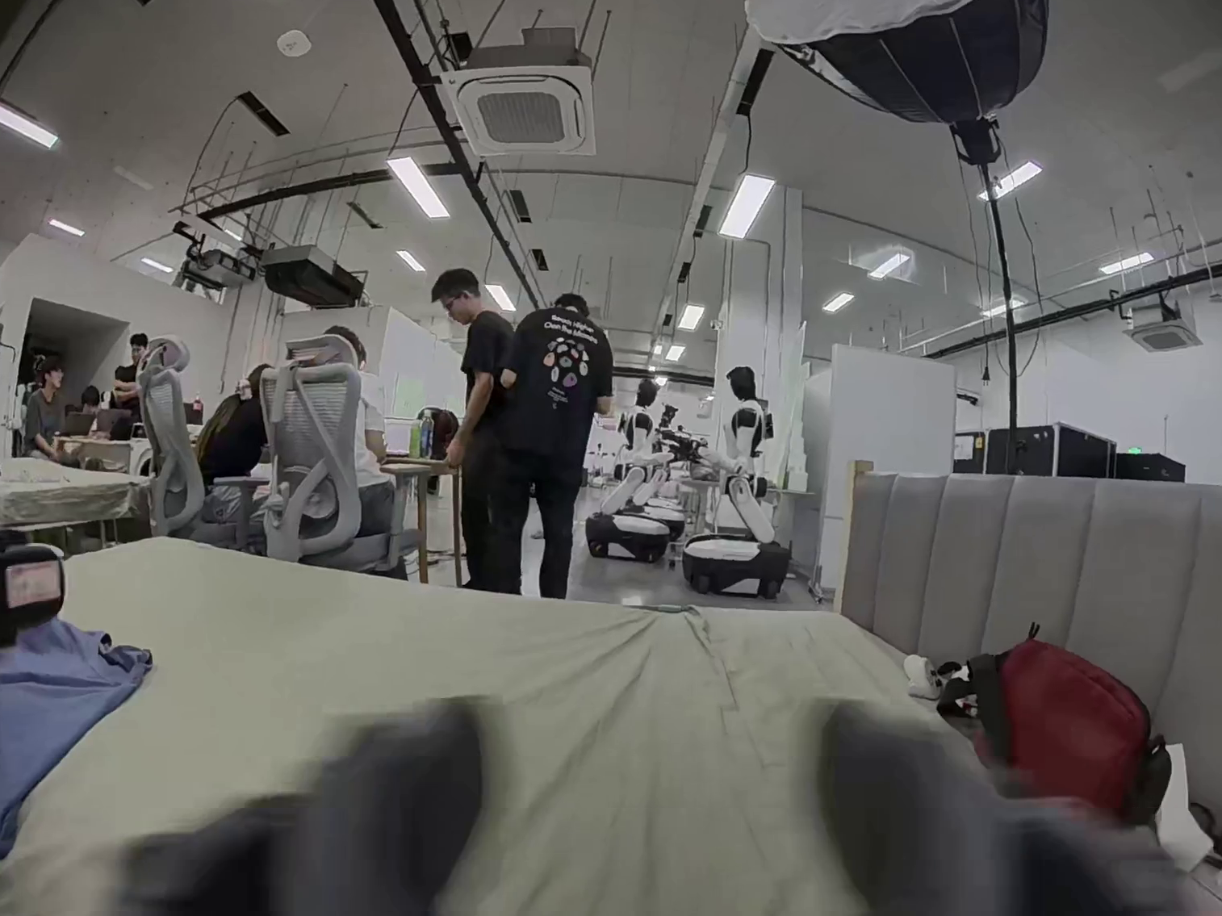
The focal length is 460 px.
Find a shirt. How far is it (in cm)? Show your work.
Location: (563, 362)
Edges: (511, 369), (600, 398)
Size in the image = √((600 - 511)² + (398 - 369)²) = 94 px
True size ≈ 39.2 cm
Depth = focal length × true size / size in the image = 460 × 39.2 / 94 = 191.8 cm
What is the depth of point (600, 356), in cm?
191.9
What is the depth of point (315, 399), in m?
1.14
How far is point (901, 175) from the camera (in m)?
4.27
